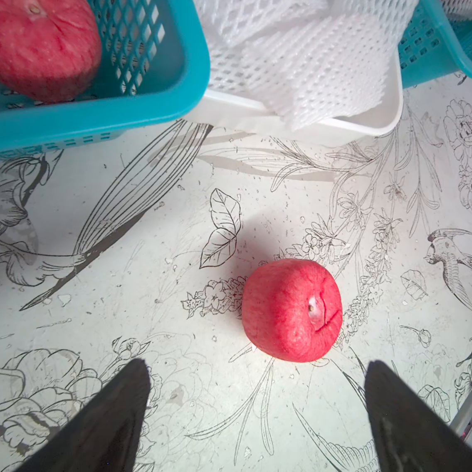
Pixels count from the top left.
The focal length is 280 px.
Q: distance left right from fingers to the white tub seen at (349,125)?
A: 77 millimetres to the right
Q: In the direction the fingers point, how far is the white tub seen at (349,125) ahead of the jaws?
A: 185 millimetres
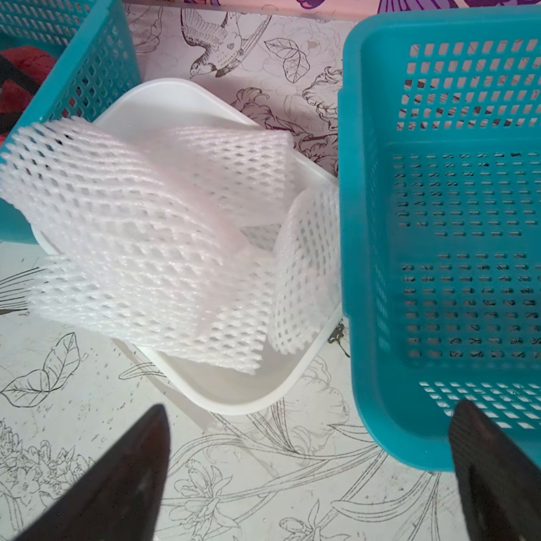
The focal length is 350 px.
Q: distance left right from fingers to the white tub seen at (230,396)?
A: 49 millimetres to the left
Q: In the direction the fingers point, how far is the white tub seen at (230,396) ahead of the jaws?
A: 82 millimetres
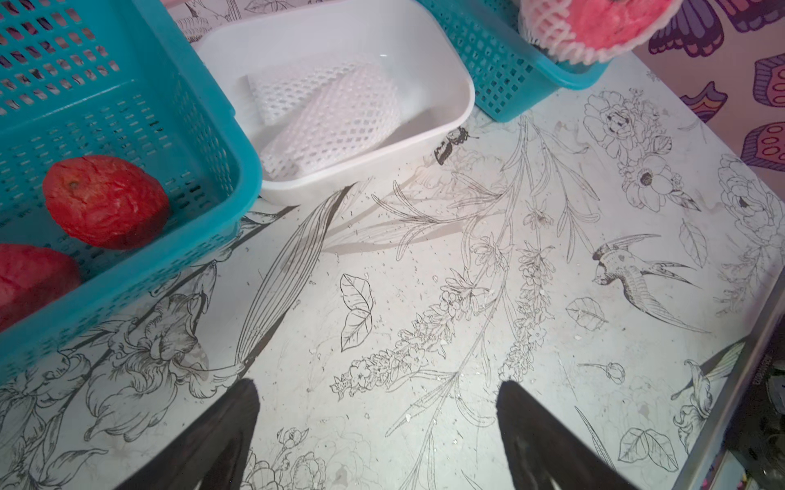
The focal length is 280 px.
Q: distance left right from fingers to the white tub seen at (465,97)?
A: 86 millimetres to the right
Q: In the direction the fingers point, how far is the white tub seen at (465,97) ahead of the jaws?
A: 244 millimetres
